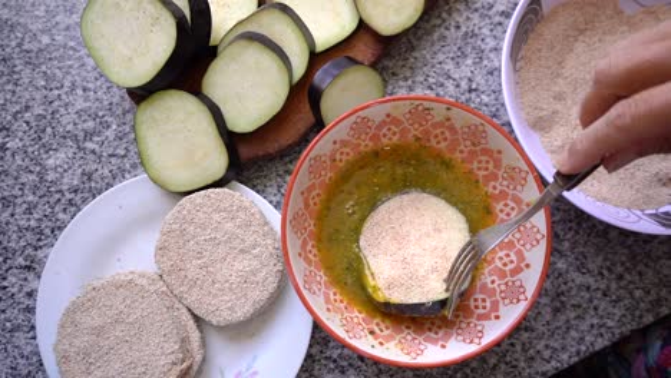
how long is the thing, the fork tine at (460, 284)
Answer in mm. No need to be exact.
43 millimetres

Am I right that the round breaded patty at (220, 257) is wider than 35 millimetres? (yes/no)
yes

Can you estimate how wide the patterned ceramic bowl at (498, 271) actually is? Answer in mm. No need to be exact.
162 millimetres

